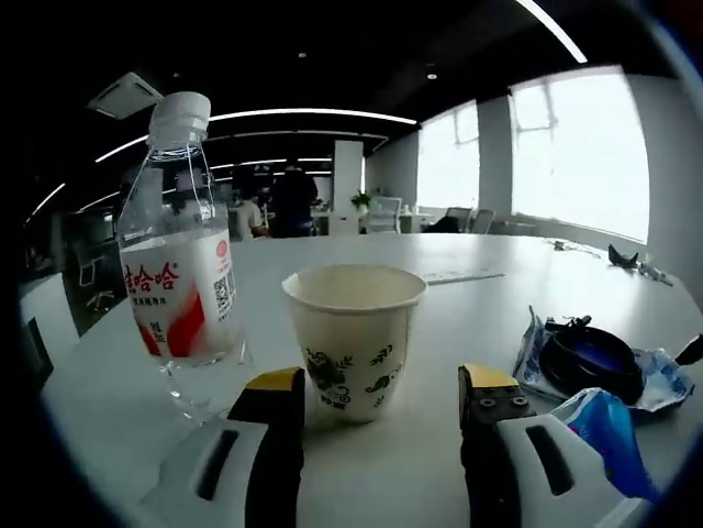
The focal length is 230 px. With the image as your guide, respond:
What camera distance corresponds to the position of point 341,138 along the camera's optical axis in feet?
16.524

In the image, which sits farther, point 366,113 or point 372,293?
point 366,113

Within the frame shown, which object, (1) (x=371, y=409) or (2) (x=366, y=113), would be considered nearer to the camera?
(1) (x=371, y=409)

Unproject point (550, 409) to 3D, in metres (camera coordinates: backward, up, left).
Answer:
(-0.105, -0.096, -0.122)

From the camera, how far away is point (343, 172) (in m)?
5.215

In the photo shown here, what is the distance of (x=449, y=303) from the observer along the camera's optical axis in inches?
11.41

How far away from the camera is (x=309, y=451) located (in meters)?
0.094

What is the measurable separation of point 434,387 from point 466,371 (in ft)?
0.182

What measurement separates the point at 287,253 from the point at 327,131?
204.44 inches

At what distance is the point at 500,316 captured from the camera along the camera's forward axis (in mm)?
250

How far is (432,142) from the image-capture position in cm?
377.6

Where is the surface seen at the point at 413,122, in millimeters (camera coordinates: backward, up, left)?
(-3860, 2913, -771)

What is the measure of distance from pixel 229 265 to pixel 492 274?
44.1cm

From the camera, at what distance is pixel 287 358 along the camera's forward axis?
17.4cm

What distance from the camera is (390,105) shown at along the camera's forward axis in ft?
11.432

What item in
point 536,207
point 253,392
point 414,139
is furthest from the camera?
point 414,139

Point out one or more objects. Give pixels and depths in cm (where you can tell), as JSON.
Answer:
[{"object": "coiled black cable", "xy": [593, 369]}, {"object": "pale grey worktop", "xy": [461, 286], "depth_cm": 35.5}, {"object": "smaller blue wrapper", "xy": [604, 435]}, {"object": "white screw cap", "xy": [180, 117]}]

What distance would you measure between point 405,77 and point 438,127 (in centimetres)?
130.1
